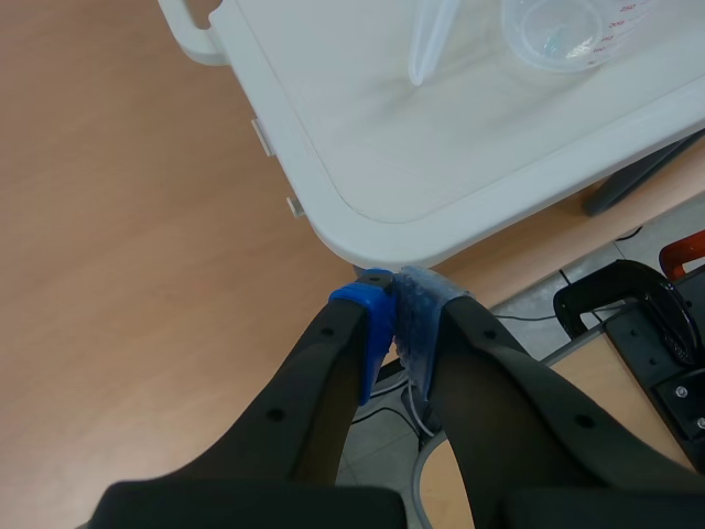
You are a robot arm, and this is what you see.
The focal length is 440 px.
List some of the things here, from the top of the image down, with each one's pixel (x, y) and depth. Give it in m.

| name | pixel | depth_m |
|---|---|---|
| clear plastic tube | [434, 19] | 0.218 |
| clear measuring cup | [566, 35] | 0.257 |
| white plastic tray | [387, 171] | 0.251 |

